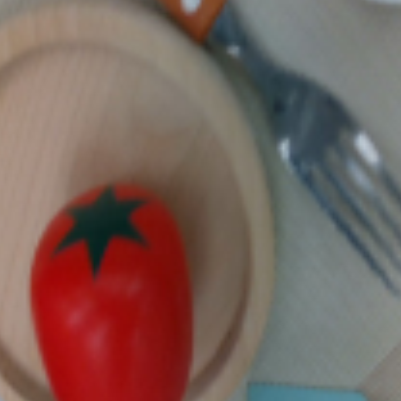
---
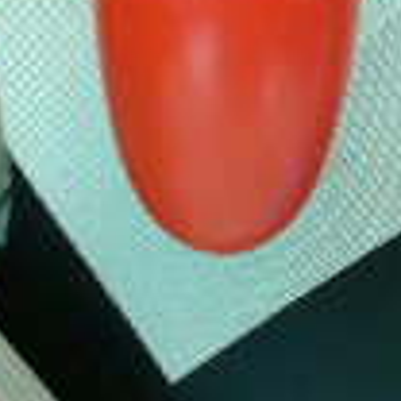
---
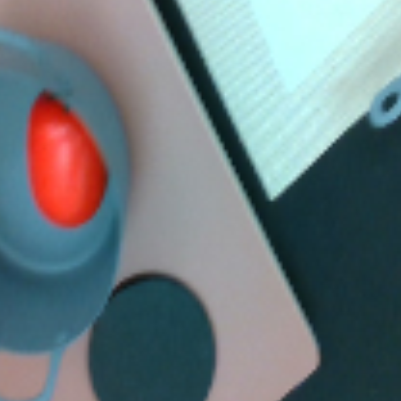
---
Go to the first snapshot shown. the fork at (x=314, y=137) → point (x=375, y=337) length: 7.5 cm
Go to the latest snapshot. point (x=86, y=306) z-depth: 31.2 cm
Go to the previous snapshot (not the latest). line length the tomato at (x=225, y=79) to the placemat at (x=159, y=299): 8.0 cm
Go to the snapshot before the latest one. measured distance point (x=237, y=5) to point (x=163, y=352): 10.2 cm
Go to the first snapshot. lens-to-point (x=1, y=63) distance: 15.3 cm
